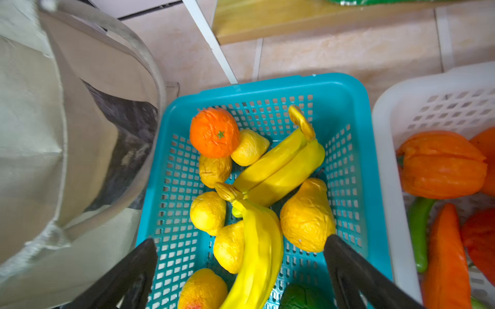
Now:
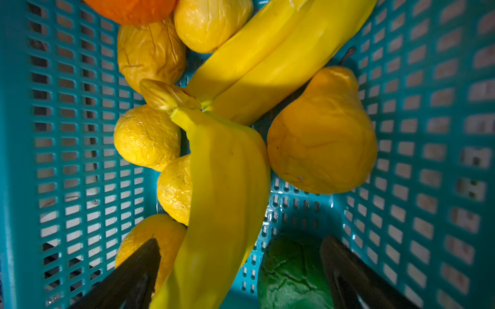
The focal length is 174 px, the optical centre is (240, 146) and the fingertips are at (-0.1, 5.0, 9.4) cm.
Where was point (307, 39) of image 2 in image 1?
[296, 166]
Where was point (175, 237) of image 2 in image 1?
[219, 284]
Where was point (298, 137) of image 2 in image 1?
[295, 217]
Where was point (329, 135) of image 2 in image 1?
[308, 217]
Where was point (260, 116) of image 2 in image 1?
[275, 202]
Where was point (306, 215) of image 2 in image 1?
[308, 271]
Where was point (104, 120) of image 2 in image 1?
[185, 200]
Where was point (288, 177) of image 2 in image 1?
[292, 240]
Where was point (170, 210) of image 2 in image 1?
[223, 260]
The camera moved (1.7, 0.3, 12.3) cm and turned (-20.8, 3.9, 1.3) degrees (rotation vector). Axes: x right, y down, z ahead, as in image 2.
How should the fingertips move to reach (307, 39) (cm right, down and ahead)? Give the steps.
Same point in image 1: (296, 166)
Lens distortion: small, but non-square pixels can throw off triangulation
Depth: about 11.6 cm
Right of the camera: about 4.5 cm
Down from the camera: about -6.7 cm
Offset = (right, down, depth) - fingertips = (4.5, -6.7, 11.6) - (-0.1, 5.0, 9.4) = (4.6, -11.7, 2.2) cm
Would closing now pinch that exact spot? no
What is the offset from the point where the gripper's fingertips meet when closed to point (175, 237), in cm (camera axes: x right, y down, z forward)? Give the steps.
Same point in image 1: (219, 284)
Lens distortion: small
With the camera's turn undone = (219, 284) rotated by (20.8, -3.9, -1.3) degrees = (214, 202)
Shift in x = 214 - 175 = 39 px
Pixels from centre = 214 - 240 = -26 px
Depth = (focal length * move right - pixels from centre * move ahead) / shift = (174 * 1.7 - (-26) * 12.3) / 39 = (295.8 - (-319.8)) / 39 = 615.6 / 39 = 15.8 cm
Right of the camera: about -5.9 cm
Down from the camera: about 7.7 cm
Offset = (right, down, depth) - fingertips = (-5.9, 7.7, 15.8) - (-0.1, 5.0, 9.4) = (-5.8, 2.7, 6.4) cm
Would closing now pinch that exact spot? no
